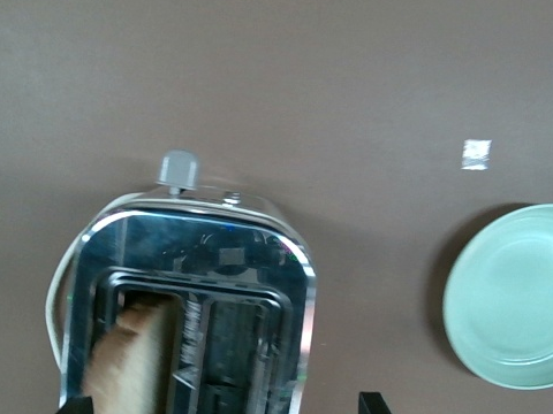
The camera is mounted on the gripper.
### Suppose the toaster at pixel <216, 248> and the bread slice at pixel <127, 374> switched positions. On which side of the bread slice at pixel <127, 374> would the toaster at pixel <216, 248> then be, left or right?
Left

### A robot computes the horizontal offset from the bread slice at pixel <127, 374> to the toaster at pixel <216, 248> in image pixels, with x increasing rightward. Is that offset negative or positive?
Positive

